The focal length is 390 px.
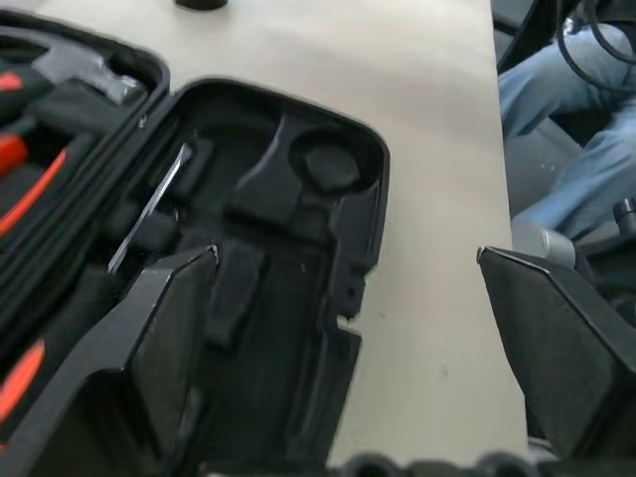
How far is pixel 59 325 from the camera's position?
163 millimetres

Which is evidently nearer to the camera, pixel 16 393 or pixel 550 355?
pixel 550 355

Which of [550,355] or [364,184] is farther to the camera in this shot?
[364,184]

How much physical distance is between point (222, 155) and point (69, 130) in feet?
0.280

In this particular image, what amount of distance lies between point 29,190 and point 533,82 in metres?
0.978

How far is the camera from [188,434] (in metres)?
0.155

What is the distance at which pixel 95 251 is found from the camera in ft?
0.615

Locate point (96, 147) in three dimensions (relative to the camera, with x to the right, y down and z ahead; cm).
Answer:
(-11.8, -4.9, 21.0)

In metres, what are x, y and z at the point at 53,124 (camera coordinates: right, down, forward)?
(-0.150, -0.065, 0.222)

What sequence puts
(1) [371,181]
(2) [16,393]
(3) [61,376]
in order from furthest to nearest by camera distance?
(1) [371,181] > (2) [16,393] > (3) [61,376]

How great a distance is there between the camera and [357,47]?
0.356m

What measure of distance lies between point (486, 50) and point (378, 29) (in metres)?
0.116

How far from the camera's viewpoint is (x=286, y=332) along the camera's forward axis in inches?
7.71

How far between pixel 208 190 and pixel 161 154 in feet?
0.120

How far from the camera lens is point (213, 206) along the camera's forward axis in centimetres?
21.3

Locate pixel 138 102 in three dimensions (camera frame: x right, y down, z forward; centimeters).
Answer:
(-10.6, -8.1, 23.4)

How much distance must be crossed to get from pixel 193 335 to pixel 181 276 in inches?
0.57

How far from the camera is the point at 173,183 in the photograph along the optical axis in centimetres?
21.9

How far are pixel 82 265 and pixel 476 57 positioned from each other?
0.386 m

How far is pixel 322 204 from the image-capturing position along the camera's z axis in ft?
0.752

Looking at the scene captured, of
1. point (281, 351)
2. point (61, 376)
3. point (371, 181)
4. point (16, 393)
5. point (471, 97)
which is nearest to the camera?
point (61, 376)

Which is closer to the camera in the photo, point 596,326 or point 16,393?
point 596,326

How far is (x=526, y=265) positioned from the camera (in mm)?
82
